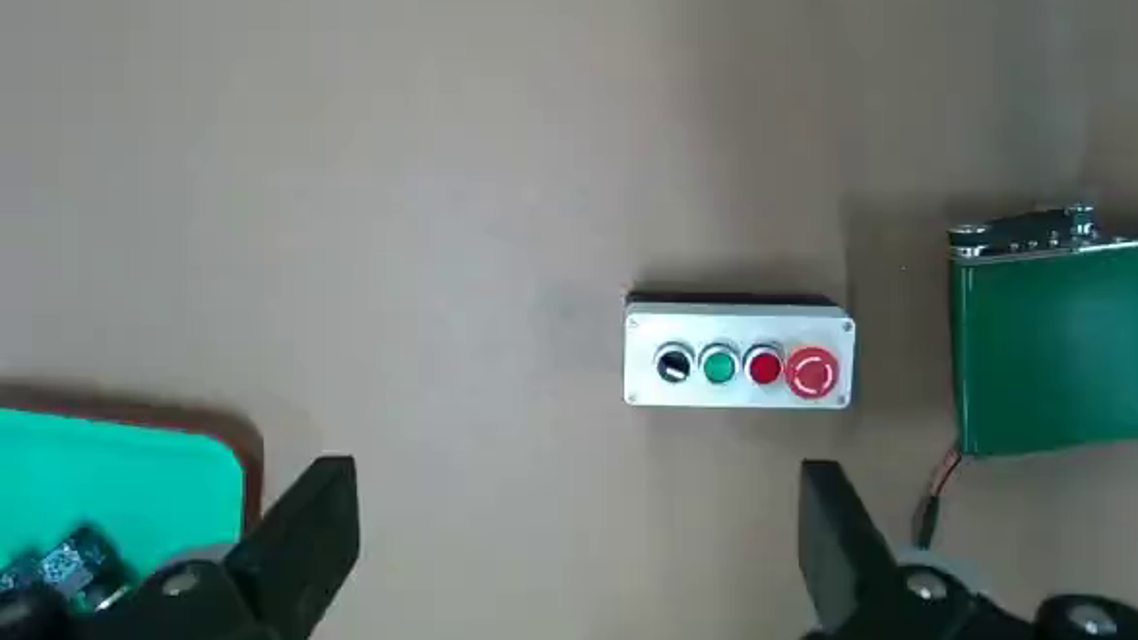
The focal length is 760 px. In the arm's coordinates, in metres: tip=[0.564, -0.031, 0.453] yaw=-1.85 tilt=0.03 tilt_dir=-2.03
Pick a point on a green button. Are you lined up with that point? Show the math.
Green button: pixel (718, 367)
Where the gripper would land: (607, 216)
Gap right in the picture ≈ 0.081 m
Gap up in the picture ≈ -0.102 m
Picture right, in the arm's axes = (cos(yaw), sin(yaw)) = (cos(-1.85), sin(-1.85)) = (-0.276, -0.961)
Picture up, in the arm's axes = (-sin(yaw), cos(yaw)) = (0.961, -0.276)
Move = gap right × picture right + gap up × picture up = 0.081 × (-0.276, -0.961) + (-0.102) × (0.961, -0.276) = (-0.120, -0.050) m
Goal = tip + move = (0.564, -0.031) + (-0.120, -0.050) = (0.444, -0.081) m
Distance to move = √((-0.120)² + (-0.050)²) = 0.130 m
Lined up (within 0.02 m)? 0.130 ≥ 0.02, so no
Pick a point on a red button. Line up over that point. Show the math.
Red button: pixel (811, 371)
Where the gripper would land: (607, 216)
Gap right in the picture ≈ 0.147 m
Gap up in the picture ≈ -0.102 m
Picture right, in the arm's axes = (cos(yaw), sin(yaw)) = (cos(-1.85), sin(-1.85)) = (-0.276, -0.961)
Picture up, in the arm's axes = (-sin(yaw), cos(yaw)) = (0.961, -0.276)
Move = gap right × picture right + gap up × picture up = 0.147 × (-0.276, -0.961) + (-0.102) × (0.961, -0.276) = (-0.139, -0.113) m
Goal = tip + move = (0.564, -0.031) + (-0.139, -0.113) = (0.425, -0.144) m
Distance to move = √((-0.139)² + (-0.113)²) = 0.179 m
Lined up to begin with (within 0.02 m)? 0.179 ≥ 0.02, so no
